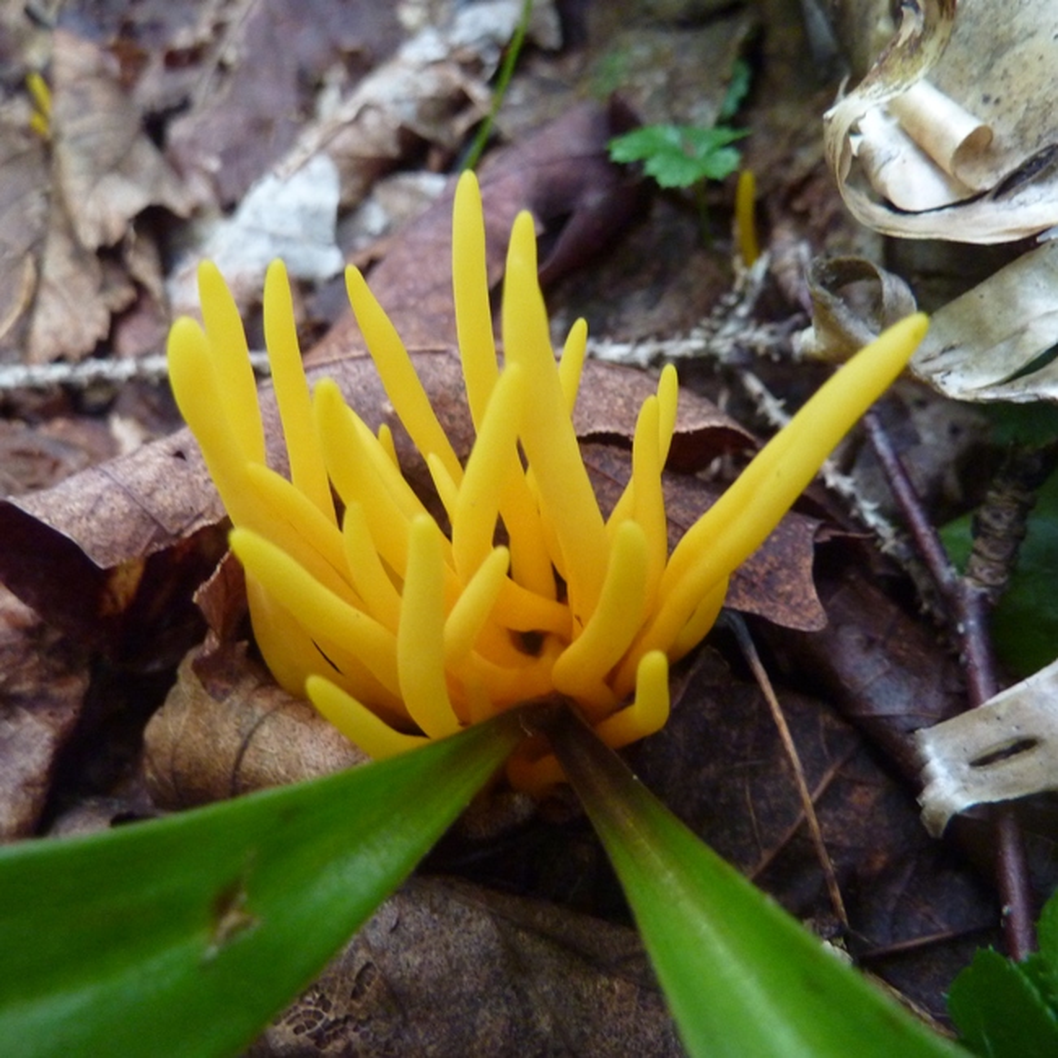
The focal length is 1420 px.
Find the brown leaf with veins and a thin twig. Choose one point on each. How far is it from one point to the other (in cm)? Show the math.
Brown leaf with veins: pixel (507, 191), depth ≈ 21.5 cm
Thin twig: pixel (977, 681), depth ≈ 15.1 cm
Difference in the image plane ≈ 8.5 cm
Depth difference = 21.5 - 15.1 = 6.4 cm
Distance = √(difference in the image plane² + depth difference²) = √(8.5² + 6.4²) = 10.6 cm
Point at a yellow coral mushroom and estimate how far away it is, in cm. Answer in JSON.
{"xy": [521, 487], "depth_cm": 13.8}
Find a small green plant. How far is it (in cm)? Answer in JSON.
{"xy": [690, 147], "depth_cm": 20.3}
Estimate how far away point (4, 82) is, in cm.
26.3
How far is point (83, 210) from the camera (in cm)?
23.2
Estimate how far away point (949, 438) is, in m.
0.18
